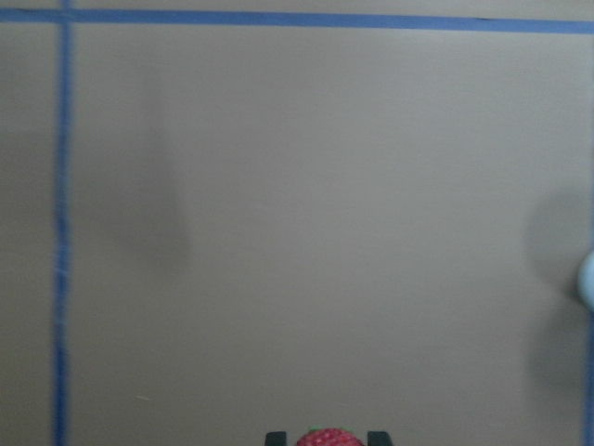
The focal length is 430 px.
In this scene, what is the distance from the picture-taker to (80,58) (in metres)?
0.302

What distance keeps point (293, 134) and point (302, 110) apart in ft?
0.061

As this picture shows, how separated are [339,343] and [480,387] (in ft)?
0.374

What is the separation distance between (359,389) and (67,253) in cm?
23.2

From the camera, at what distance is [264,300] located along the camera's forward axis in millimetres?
314

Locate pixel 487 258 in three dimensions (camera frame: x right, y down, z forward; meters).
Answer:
(0.144, 0.025, 0.326)

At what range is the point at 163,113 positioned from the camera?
30.7cm

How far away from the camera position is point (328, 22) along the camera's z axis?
0.316m

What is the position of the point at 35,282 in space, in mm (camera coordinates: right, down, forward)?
(-182, 39, 300)

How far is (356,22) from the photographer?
316mm

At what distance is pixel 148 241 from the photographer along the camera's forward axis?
12.10 inches

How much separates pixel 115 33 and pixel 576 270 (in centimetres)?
38.4

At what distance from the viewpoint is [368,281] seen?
12.58 inches

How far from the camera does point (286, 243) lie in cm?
31.5

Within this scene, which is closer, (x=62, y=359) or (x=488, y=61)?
(x=62, y=359)

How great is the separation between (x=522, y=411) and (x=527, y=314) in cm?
7.4

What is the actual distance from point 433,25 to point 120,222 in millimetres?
270

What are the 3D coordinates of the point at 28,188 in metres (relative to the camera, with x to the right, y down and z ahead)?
(-0.187, -0.026, 0.299)

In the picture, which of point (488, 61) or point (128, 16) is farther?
point (488, 61)

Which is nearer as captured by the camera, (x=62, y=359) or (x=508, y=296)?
(x=62, y=359)

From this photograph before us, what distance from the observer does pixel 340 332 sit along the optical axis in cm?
31.8
